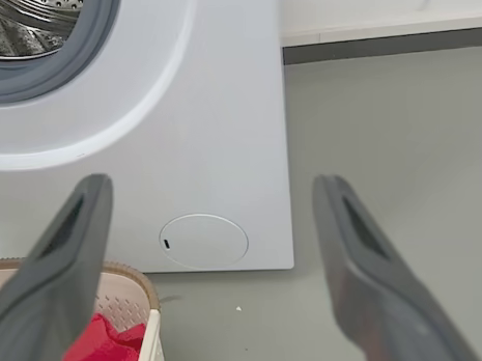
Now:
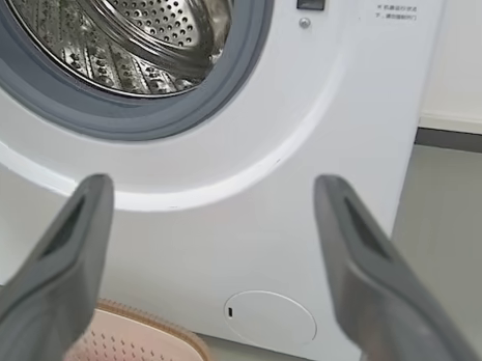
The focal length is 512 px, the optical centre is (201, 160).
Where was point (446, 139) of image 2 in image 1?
[348, 49]
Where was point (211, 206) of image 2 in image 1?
[119, 144]
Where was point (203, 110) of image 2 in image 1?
[84, 52]
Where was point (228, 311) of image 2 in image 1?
[164, 244]
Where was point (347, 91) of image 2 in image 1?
[206, 0]
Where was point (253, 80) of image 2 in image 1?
[122, 11]
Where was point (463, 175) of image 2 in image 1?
[371, 80]
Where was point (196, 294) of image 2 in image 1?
[130, 235]
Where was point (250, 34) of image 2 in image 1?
out of view
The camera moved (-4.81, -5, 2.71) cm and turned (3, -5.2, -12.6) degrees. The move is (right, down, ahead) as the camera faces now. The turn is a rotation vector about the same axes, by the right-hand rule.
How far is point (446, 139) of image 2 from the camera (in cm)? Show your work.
Same point in image 1: (348, 49)
Lens distortion: small
With the camera's turn undone = (348, 49) rotated by (-3, 5.2, 12.6) degrees = (417, 114)
Shift in x = 417 − 446 = -29 px
Pixels from centre = 417 − 201 = 216 px
Depth = (focal length × move right − pixels from centre × move ahead) / shift = (512 × (-4.81) − 216 × 2.71) / (-29) = (-2462.72 − 585.36) / (-29) = -3048.08 / (-29) = 105.1 cm
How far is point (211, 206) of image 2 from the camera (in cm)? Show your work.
Same point in image 1: (119, 144)
Lens distortion: small
With the camera's turn undone = (119, 144) rotated by (-3, 5.2, 12.6) degrees = (168, 158)
Shift in y = 158 − 206 = -48 px
Pixels from centre = 158 − 160 = -2 px
Depth = (focal length × move down − pixels from centre × move ahead) / shift = (512 × (-5) − (-2) × 2.71) / (-48) = (-2560 − (-5.42)) / (-48) = -2554.58 / (-48) = 53.2 cm
